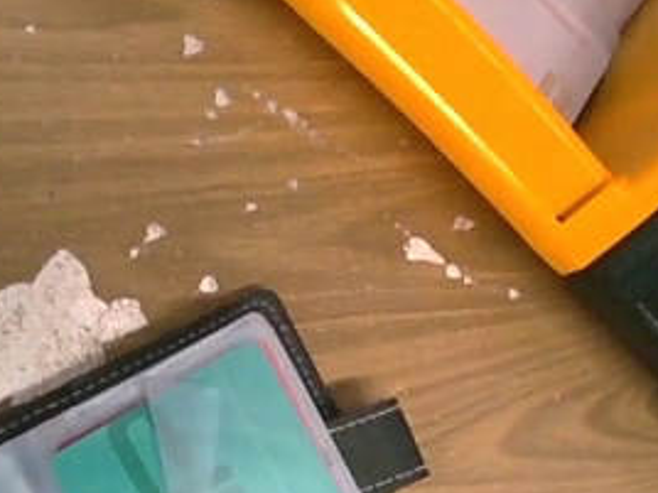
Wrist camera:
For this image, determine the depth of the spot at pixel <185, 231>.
23.8 centimeters or so.

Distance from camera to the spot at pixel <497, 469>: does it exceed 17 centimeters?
yes

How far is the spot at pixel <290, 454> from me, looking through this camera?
About 21.9 centimeters from the camera.

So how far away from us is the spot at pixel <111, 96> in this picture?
Around 23.8 centimeters.

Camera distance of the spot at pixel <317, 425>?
22.6 centimeters.

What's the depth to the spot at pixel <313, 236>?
That's 25.7 centimeters.

